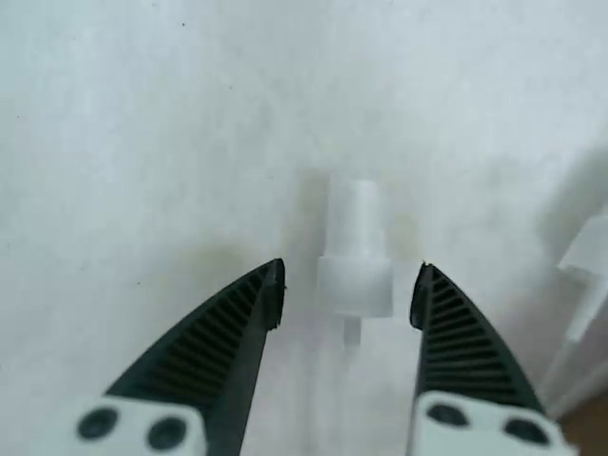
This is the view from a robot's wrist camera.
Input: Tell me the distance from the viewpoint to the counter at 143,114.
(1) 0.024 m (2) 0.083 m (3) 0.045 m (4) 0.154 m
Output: (4)
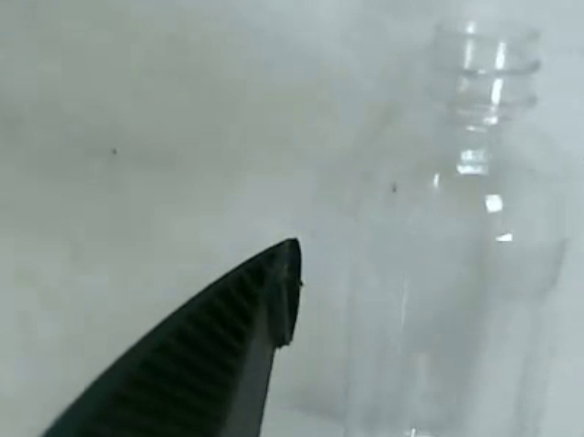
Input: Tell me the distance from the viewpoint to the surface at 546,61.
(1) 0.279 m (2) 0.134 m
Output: (2)
